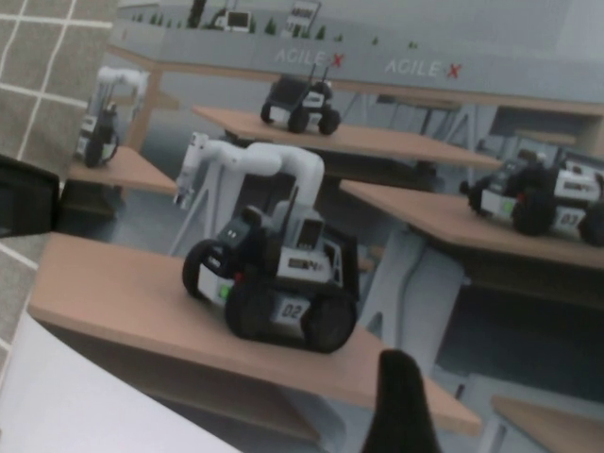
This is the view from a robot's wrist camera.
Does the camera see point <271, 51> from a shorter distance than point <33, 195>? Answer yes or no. Yes
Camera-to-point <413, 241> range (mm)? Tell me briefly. About 150 mm from the camera.
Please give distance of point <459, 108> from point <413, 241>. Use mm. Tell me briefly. Close to 36 mm.
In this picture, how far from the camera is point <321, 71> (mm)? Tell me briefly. Depth: 172 mm.
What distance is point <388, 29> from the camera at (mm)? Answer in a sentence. I'd say 162 mm.
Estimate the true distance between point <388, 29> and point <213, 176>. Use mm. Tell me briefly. Roughly 70 mm.
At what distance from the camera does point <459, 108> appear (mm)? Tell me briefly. Looks like 149 mm.
